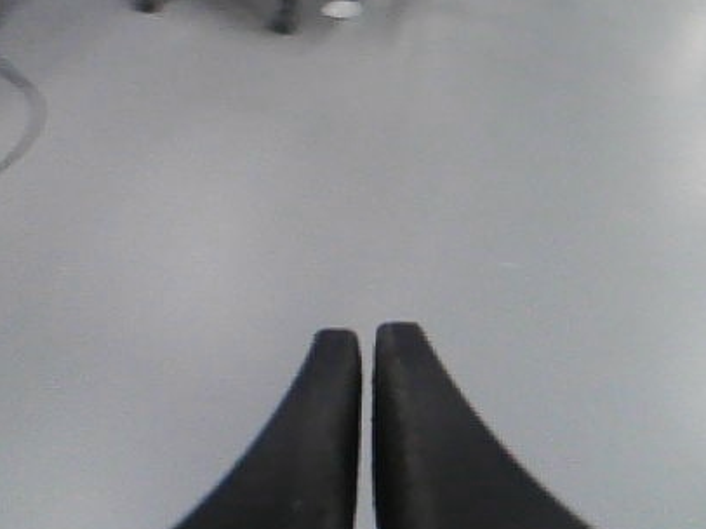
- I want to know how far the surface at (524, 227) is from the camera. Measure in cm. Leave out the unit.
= 174.8
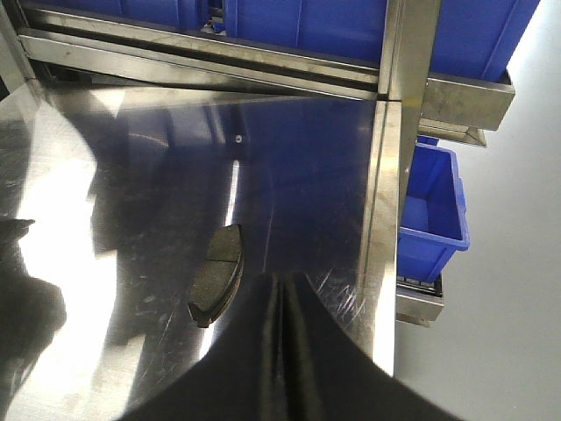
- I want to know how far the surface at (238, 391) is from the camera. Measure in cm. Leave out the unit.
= 6.5
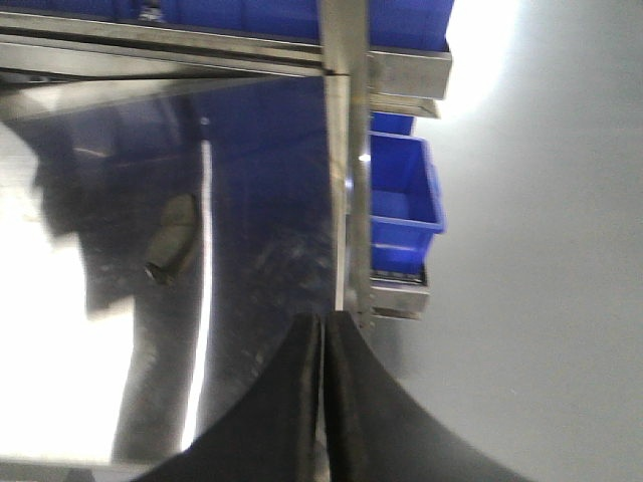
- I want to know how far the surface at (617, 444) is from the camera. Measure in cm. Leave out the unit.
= 109.1
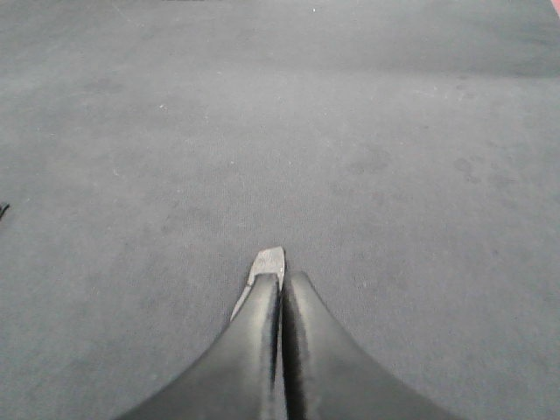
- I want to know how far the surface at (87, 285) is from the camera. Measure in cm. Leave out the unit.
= 40.9
